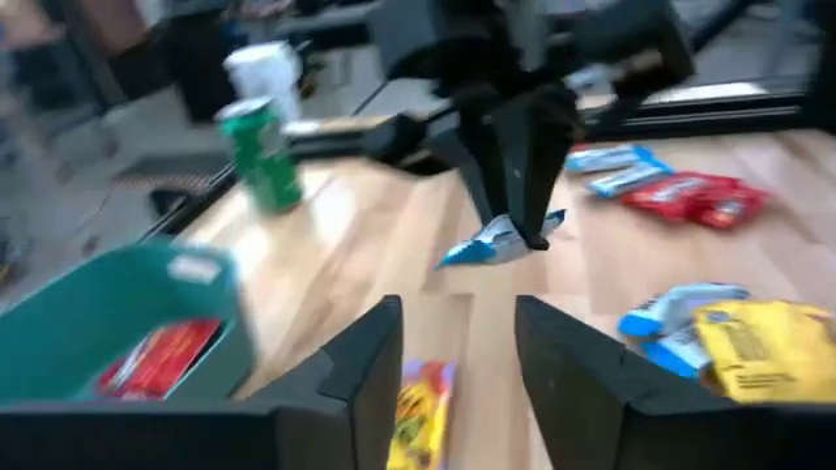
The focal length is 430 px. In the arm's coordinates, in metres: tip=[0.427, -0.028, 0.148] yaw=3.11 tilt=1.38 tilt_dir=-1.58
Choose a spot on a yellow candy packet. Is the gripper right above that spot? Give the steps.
Yellow candy packet: at (767, 338)
Going straight down, the gripper lands: below the image
Offset right in the image ≈ 0.163 m
Offset up in the image ≈ 0.082 m
Image right, in the arm's axes = (cos(yaw), sin(yaw)) = (cos(3.11), sin(3.11)) = (-1.000, 0.032)
Image up, in the arm's axes = (-sin(yaw), cos(yaw)) = (-0.032, -1.000)
Move = offset right × image right + offset up × image up = 0.163 × (-1.000, 0.032) + 0.082 × (-0.032, -1.000) = (-0.166, -0.077) m
New position = tip + move = (0.427, -0.028) + (-0.166, -0.077) = (0.261, -0.105) m
Length of the move = √((-0.166)² + (-0.077)²) = 0.183 m
Lined up (within 0.02 m)? 0.183 ≥ 0.02, so no
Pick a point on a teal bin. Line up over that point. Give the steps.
Teal bin: at (158, 282)
Going straight down, the gripper lands: below the image
Offset right in the image ≈ -0.237 m
Offset up in the image ≈ 0.190 m
Image right, in the arm's axes = (cos(yaw), sin(yaw)) = (cos(3.11), sin(3.11)) = (-1.000, 0.032)
Image up, in the arm's axes = (-sin(yaw), cos(yaw)) = (-0.032, -1.000)
Move = offset right × image right + offset up × image up = -0.237 × (-1.000, 0.032) + 0.190 × (-0.032, -1.000) = (0.231, -0.198) m
New position = tip + move = (0.427, -0.028) + (0.231, -0.198) = (0.658, -0.226) m
Length of the move = √(0.231² + (-0.198)²) = 0.304 m
Lined up before moving (within 0.02 m)? 0.304 ≥ 0.02, so no
